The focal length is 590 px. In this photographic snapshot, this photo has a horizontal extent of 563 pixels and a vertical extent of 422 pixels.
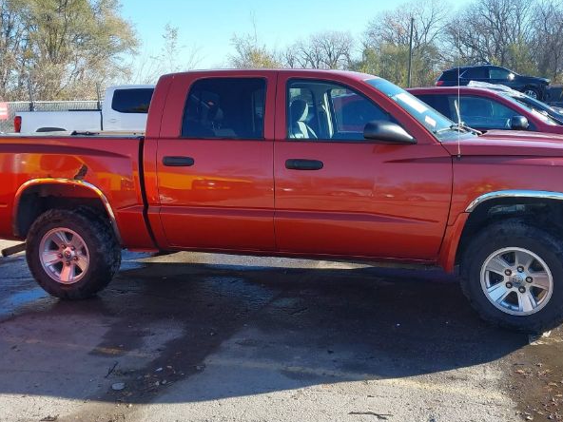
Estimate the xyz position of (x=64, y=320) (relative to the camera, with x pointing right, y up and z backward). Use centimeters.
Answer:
(-176, -89, -489)

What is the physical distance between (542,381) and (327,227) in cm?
184

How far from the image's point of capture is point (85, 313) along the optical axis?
16.6 ft

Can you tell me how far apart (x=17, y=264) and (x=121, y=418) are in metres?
4.12

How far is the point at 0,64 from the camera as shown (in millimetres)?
33650

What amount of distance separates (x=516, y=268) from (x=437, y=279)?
1.50 m

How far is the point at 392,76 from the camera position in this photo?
41077mm

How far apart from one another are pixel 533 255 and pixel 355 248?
1.30 meters

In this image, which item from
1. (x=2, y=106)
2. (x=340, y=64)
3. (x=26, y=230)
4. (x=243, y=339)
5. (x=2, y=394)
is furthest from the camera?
(x=340, y=64)

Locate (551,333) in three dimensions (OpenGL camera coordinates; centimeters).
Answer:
(203, -92, -435)

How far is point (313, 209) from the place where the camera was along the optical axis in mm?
4587

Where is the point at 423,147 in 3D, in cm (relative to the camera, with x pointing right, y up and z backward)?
(106, 47, -435)

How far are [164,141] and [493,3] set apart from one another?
60.6 m

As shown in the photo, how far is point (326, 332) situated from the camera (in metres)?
4.47

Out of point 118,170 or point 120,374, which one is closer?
point 120,374

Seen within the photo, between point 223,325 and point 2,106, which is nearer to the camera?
point 223,325

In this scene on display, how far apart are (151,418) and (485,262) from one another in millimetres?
2538

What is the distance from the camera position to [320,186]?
14.9 feet

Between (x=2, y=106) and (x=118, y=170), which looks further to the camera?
(x=2, y=106)

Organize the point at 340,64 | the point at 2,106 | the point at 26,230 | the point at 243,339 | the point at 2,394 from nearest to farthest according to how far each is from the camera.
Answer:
1. the point at 2,394
2. the point at 243,339
3. the point at 26,230
4. the point at 2,106
5. the point at 340,64

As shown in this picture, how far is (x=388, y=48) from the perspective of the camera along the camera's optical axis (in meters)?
41.9

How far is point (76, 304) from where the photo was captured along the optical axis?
208 inches

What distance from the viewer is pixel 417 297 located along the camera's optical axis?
5186 mm
